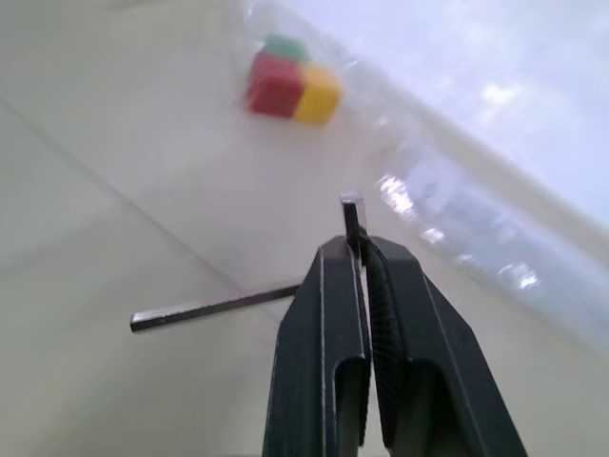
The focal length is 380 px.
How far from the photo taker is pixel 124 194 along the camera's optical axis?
23.9 centimetres

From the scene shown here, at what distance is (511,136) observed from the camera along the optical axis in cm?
55.8

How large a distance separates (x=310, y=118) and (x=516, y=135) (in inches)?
14.24

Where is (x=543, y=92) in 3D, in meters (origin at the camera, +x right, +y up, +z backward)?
(0.336, 0.188, -0.510)

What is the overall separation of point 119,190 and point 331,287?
21.2 centimetres

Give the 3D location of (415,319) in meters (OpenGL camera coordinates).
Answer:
(0.020, -0.015, -0.064)

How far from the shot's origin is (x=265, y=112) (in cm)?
35.2

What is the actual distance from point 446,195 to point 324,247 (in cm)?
28.5

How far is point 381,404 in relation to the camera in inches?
2.68

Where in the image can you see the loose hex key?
(209, 309)

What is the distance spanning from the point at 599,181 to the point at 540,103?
151mm

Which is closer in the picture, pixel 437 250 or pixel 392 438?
pixel 392 438

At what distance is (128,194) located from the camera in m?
0.24

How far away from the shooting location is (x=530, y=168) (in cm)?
57.1

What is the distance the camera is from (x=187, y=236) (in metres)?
0.24

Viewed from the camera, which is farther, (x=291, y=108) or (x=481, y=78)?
(x=481, y=78)

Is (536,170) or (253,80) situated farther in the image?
(536,170)

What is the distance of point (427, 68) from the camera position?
545mm
